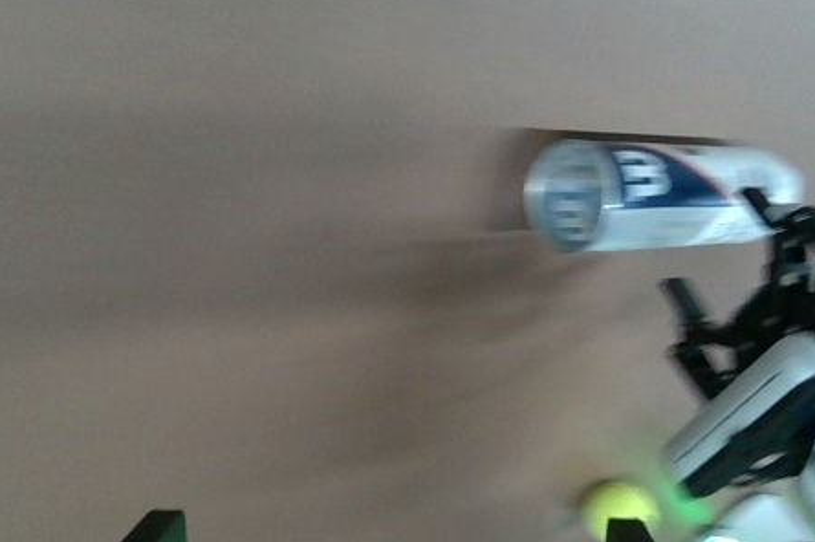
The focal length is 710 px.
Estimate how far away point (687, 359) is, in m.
0.490
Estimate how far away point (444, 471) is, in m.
0.625
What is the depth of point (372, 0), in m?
0.375
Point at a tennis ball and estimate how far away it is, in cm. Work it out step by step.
Location: (612, 498)
Opposite edges: (583, 517), (652, 497)
Size in pixels = √((652 − 583)² + (517 − 497)²) = 72 px
Actual size ≈ 7.7 cm
Depth = focal length × actual size / size in pixels = 710 × 7.7 / 72 = 75.9 cm
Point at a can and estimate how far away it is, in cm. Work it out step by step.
Location: (601, 196)
Opposite edges: (663, 141), (663, 246)
Size in pixels = 246 − 141 = 105 px
Actual size ≈ 6.9 cm
Depth = focal length × actual size / size in pixels = 710 × 6.9 / 105 = 46.7 cm
